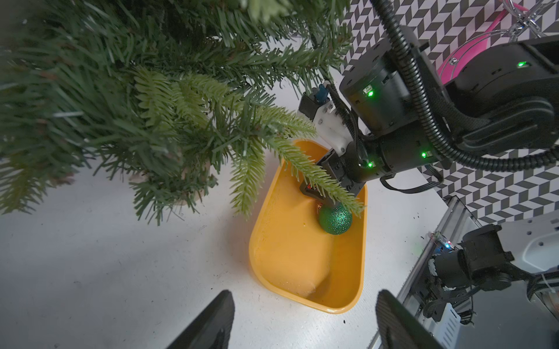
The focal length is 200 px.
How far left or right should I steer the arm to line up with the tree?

Left: 7.7 cm.

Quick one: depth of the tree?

9.8 cm.

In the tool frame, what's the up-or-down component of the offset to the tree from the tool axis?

Up: 8.5 cm.

